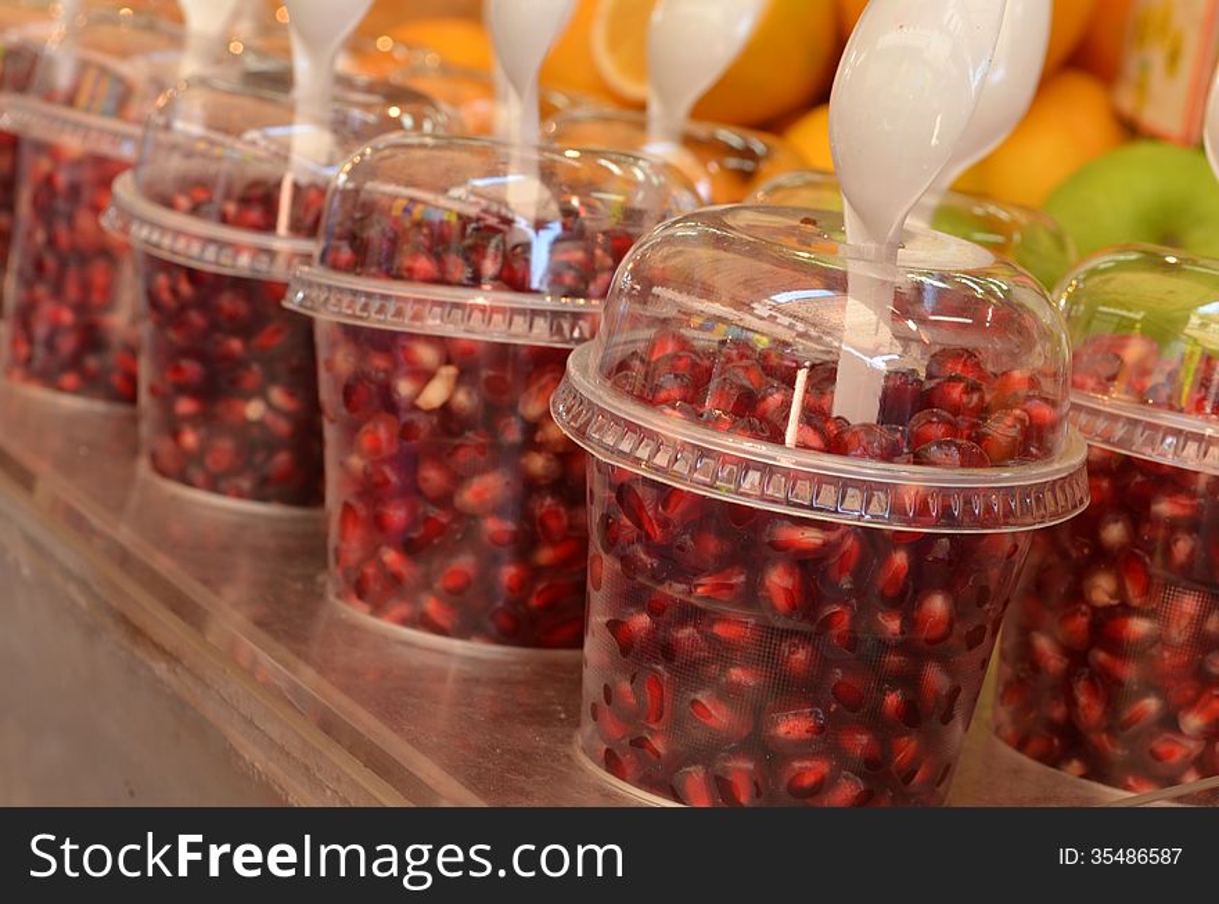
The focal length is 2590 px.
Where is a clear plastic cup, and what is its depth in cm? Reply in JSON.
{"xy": [808, 505], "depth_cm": 50.3}
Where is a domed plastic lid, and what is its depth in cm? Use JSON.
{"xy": [783, 398], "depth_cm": 51.0}
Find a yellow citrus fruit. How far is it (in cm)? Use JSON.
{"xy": [1053, 139], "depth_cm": 81.9}
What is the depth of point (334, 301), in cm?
62.4
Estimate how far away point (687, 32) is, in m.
0.693
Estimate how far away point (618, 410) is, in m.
0.529
